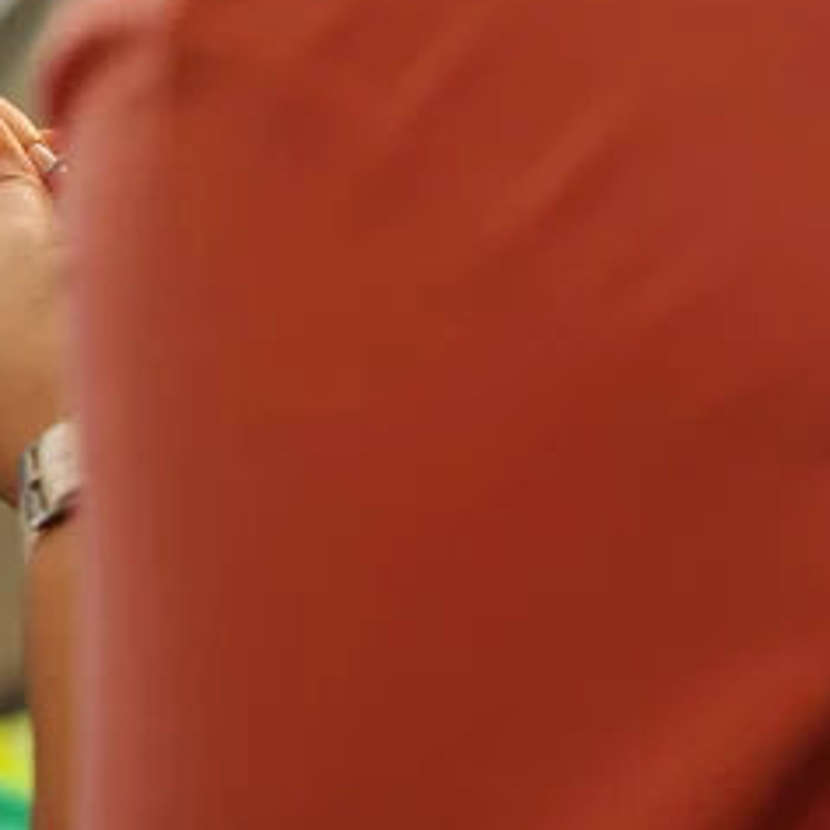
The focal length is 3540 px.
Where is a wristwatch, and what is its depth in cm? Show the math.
Pixel: (47, 481)
Opposite edges: (29, 544), (64, 422)
Size in pixels = √((64 − 29)² + (544 − 422)²) = 127 px
True size ≈ 2.8 cm
Depth = focal length × true size / size in pixels = 3540 × 2.8 / 127 = 78.0 cm
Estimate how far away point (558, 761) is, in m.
0.675
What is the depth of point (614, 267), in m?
0.649
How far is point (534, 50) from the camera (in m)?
0.650
